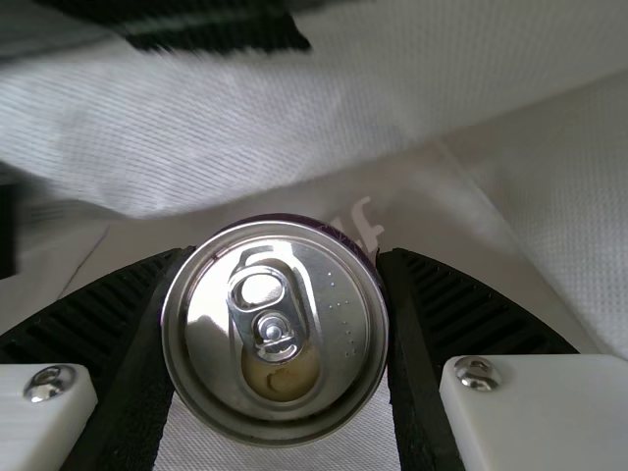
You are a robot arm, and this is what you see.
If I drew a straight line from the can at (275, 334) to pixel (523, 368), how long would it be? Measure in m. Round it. 0.05 m.
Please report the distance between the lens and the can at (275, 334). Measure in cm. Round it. 9 cm.
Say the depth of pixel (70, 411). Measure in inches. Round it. 2 in.
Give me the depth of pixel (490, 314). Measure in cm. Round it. 8 cm.
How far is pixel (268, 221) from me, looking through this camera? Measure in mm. 93 mm.
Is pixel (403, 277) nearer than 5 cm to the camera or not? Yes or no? No.
